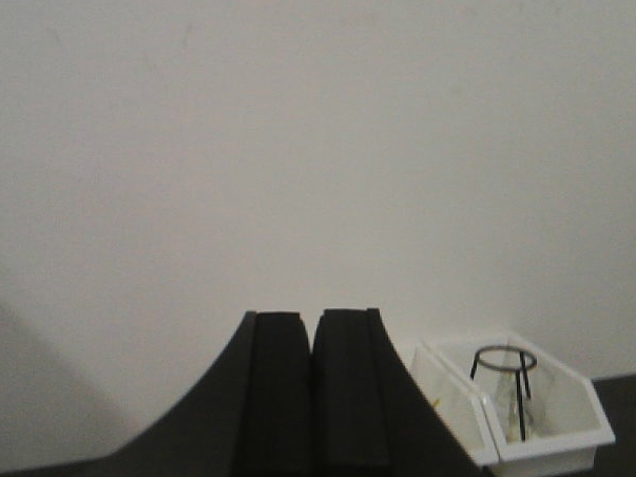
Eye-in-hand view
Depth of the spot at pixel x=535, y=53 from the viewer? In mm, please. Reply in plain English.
Its depth is about 804 millimeters.
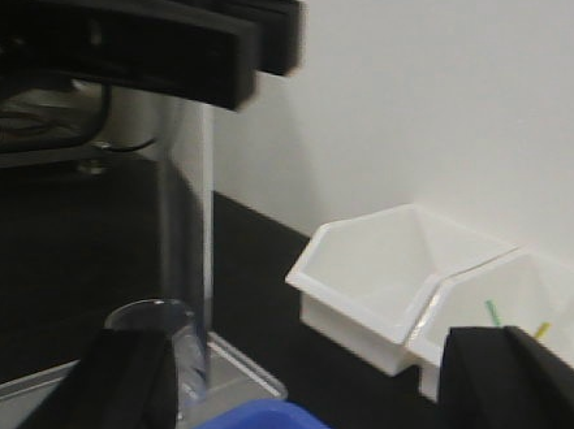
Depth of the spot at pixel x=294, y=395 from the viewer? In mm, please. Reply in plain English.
Its depth is about 619 millimeters.
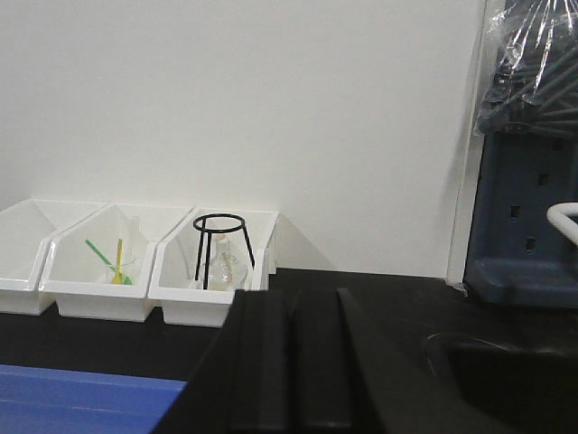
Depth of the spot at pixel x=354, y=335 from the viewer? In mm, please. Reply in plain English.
Its depth is about 91 millimeters.
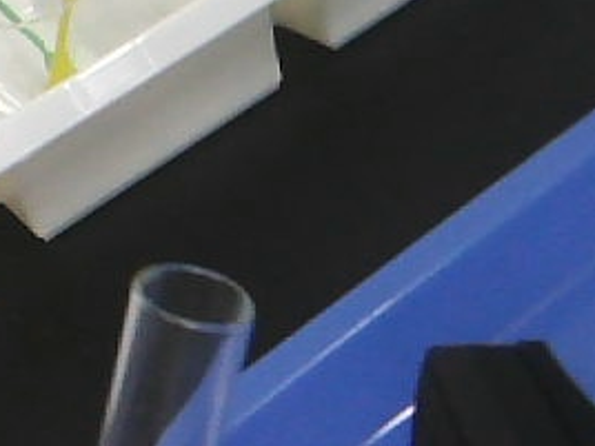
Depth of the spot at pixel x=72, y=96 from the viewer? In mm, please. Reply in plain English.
Its depth is about 399 millimeters.
